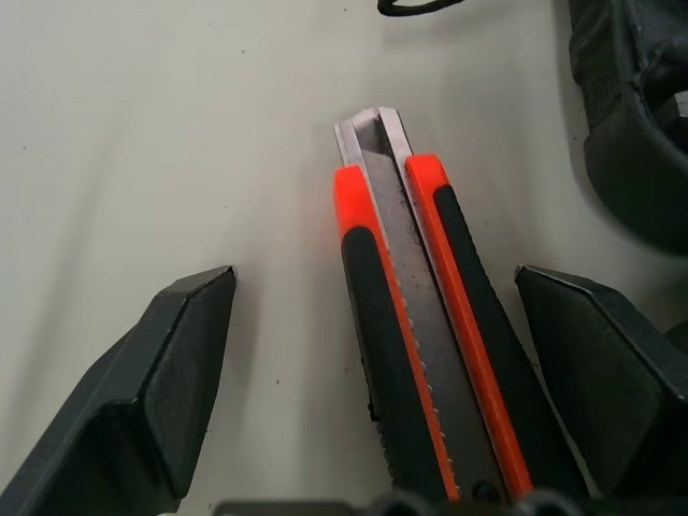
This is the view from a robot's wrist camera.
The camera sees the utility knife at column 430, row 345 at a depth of 8.3 centimeters.
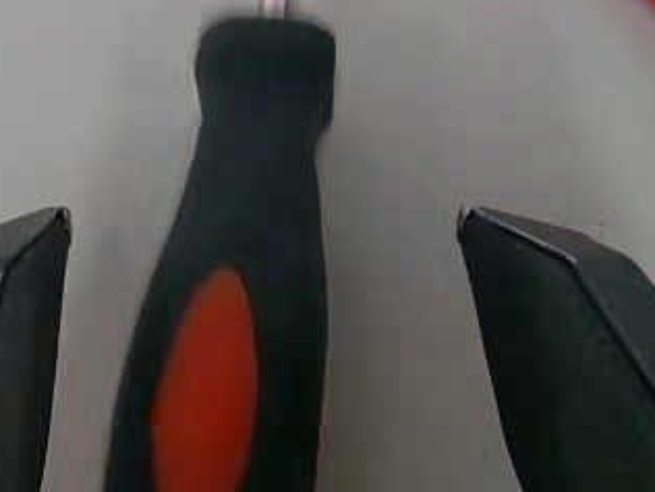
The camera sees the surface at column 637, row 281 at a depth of 7.8 centimeters.
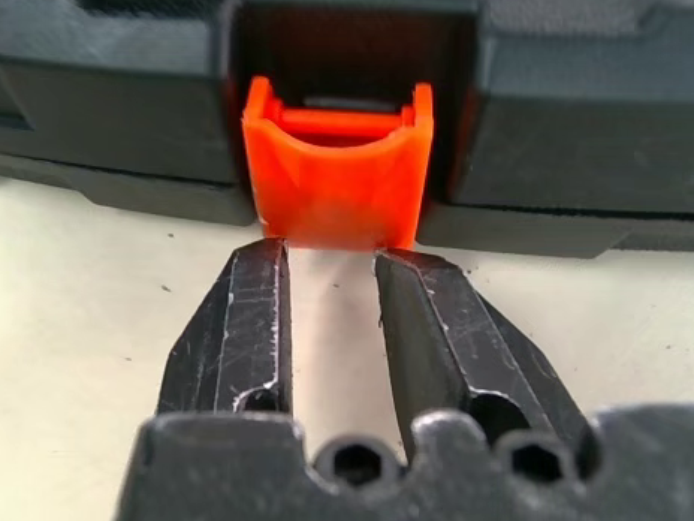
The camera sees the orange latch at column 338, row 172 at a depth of 8.1 centimeters.
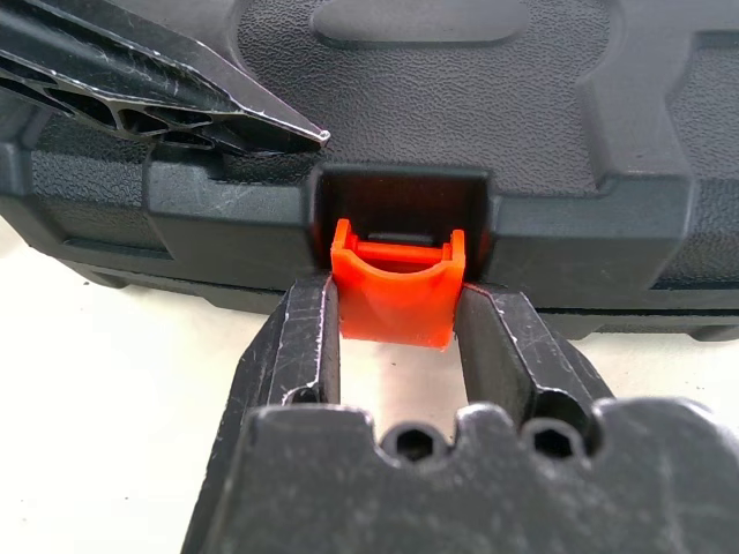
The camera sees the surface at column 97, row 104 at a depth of 8.9 centimeters.
